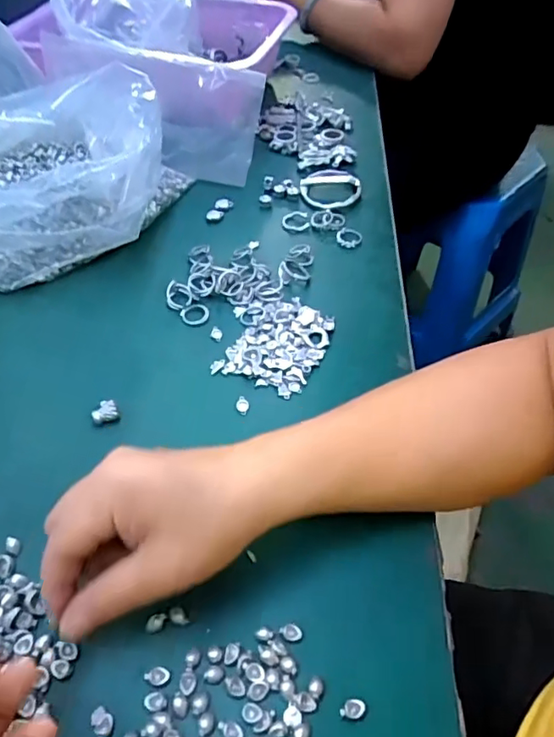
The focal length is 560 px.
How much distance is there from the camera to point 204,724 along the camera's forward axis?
260mm

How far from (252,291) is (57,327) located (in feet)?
0.494

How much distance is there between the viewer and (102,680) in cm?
27.2

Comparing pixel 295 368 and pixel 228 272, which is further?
pixel 228 272

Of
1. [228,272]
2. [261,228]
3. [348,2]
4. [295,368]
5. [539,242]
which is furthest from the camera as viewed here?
[539,242]

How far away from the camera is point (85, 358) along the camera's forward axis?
394mm

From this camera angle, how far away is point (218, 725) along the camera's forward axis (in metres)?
0.259

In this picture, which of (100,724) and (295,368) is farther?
(295,368)

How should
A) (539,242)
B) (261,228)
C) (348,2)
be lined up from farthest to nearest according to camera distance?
(539,242), (348,2), (261,228)

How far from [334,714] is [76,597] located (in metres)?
0.130

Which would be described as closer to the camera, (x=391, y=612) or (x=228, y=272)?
(x=391, y=612)

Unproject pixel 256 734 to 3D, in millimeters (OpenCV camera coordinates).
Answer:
(-9, 165, 257)

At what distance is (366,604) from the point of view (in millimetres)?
293

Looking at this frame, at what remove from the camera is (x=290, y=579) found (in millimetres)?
301

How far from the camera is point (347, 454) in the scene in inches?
11.16

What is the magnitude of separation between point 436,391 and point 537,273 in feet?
4.444

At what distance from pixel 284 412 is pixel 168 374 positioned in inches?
3.40

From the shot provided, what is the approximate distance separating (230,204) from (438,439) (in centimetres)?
33.1

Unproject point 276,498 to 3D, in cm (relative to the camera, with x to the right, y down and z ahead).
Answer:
(0.0, 6.2, 27.0)

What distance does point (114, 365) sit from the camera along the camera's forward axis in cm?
39.3

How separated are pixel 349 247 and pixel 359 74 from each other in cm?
35.8

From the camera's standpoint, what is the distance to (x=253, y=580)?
30.1 cm

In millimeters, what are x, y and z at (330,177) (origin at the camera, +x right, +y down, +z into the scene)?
(53, -189, 540)
